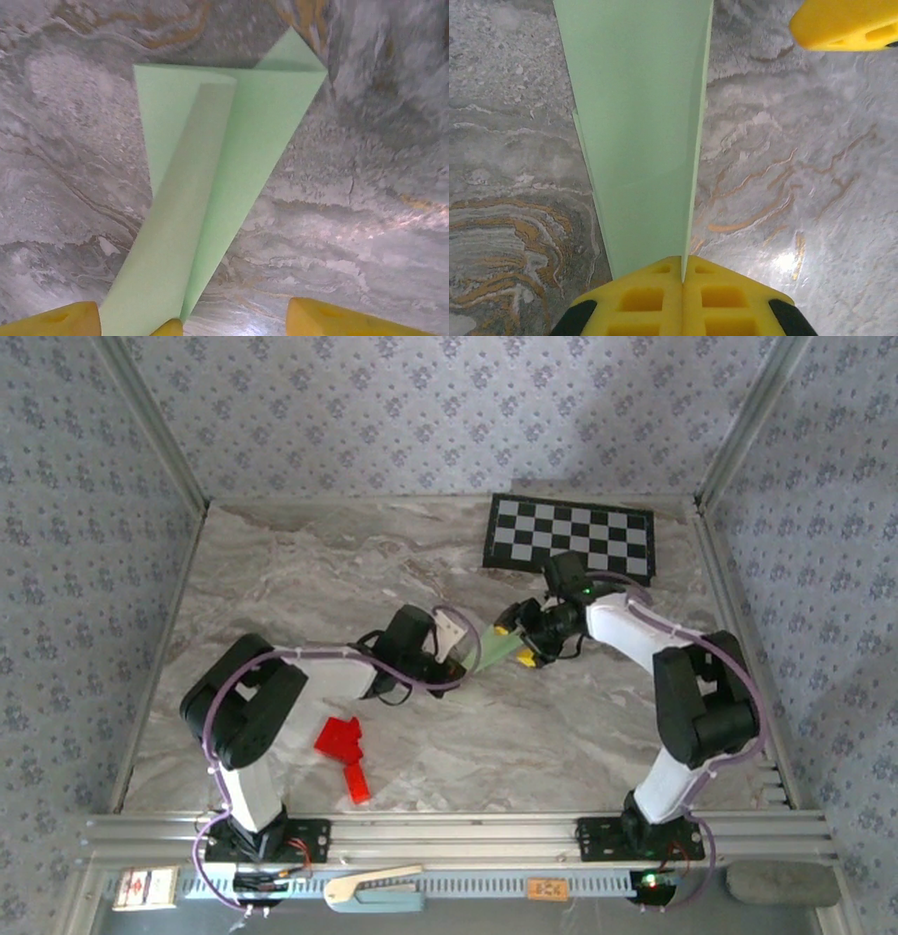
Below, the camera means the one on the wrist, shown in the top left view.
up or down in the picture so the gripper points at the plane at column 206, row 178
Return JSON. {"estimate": "up"}
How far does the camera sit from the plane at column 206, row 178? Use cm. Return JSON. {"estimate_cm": 13.0}
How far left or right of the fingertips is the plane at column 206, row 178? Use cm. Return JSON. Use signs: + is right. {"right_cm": 0.6}
